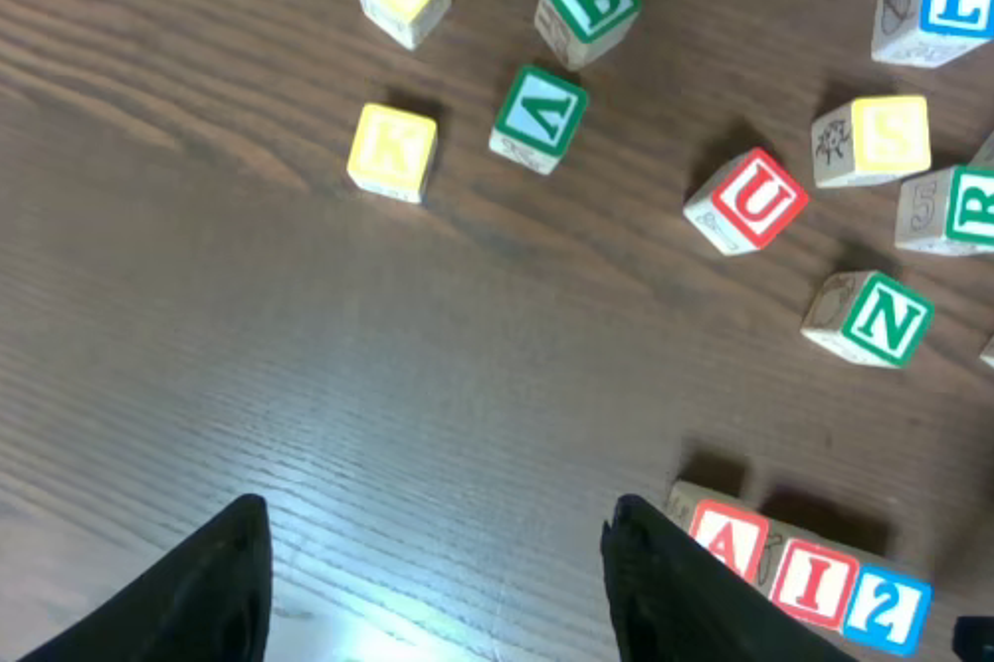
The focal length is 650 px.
### If this photo were printed on thin paper and viewed from the front, which side would the blue-lettered block @ column 884, row 625 be on, left or right?
Right

### Where, left or right, would the red-lettered block @ column 751, row 199 be in a top-bottom flipped copy of the picture?
Right

### If I poke the right side of the red-lettered block @ column 751, row 199, as seen in the image, does it move closer to the cube @ column 589, row 4?
Yes

### If each object's y is its pixel distance from the top edge of the image, which is farther from zero, the blue-lettered block @ column 884, row 625 or the cube @ column 589, row 4?
The blue-lettered block

### Compared with the blue-lettered block @ column 884, row 625, which side edge of the frame is the cube @ column 589, row 4 farther from, right or left?
Right

